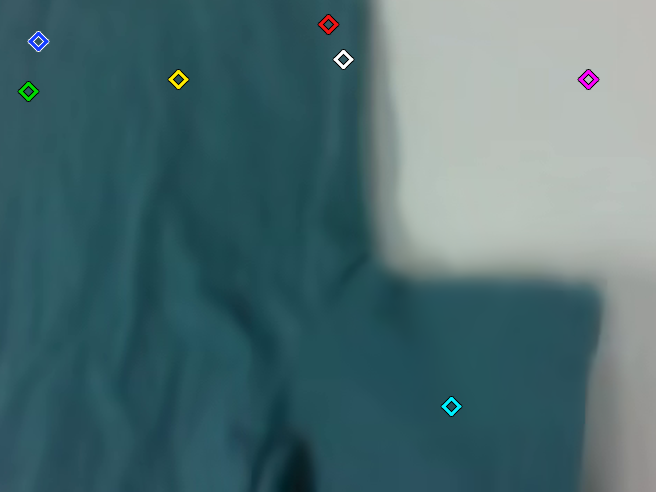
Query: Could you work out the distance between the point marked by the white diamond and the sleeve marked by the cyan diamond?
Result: 13.5cm
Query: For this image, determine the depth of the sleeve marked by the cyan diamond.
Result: 24.4cm
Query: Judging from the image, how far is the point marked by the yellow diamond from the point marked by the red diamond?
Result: 6.9cm
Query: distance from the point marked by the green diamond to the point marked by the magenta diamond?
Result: 25.2cm
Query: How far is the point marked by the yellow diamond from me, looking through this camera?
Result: 34.5cm
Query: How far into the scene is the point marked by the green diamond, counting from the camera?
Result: 38.9cm
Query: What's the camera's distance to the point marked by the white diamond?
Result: 30.8cm
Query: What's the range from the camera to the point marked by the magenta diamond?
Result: 26.5cm
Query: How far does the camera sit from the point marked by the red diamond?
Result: 31.7cm
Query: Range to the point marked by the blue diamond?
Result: 39.9cm
